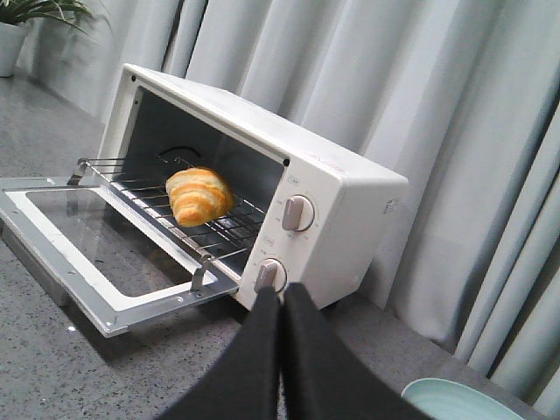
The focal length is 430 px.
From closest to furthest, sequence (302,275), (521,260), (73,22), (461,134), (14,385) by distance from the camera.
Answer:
(14,385), (302,275), (521,260), (461,134), (73,22)

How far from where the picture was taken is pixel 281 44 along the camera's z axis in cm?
74.9

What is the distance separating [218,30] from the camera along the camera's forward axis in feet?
2.663

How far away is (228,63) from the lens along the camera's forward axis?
824 millimetres

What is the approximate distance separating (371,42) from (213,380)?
676 millimetres

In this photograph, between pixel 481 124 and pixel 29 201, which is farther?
pixel 481 124

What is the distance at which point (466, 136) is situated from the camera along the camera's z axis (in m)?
0.631

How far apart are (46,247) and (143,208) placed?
167mm

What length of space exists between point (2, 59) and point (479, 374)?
1.154 meters

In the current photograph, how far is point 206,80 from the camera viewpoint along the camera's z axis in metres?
0.840

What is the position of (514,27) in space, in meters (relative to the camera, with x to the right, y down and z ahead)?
(0.317, -0.237, 0.592)

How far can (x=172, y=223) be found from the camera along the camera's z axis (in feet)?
1.857

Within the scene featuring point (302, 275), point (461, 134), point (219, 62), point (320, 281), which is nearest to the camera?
point (302, 275)

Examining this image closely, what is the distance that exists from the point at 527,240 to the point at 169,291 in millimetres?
466

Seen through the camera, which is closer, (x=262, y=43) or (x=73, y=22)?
(x=262, y=43)

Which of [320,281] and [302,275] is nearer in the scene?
[302,275]

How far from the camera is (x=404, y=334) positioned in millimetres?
620

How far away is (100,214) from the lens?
0.598 m

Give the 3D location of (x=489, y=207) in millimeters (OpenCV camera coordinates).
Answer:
(289, 10, 605)

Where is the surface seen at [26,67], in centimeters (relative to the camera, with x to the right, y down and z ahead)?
(-69.5, -36.0, 116.8)

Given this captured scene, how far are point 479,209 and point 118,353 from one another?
0.501 meters

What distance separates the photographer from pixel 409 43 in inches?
25.63

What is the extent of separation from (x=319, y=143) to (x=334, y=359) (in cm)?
50.0
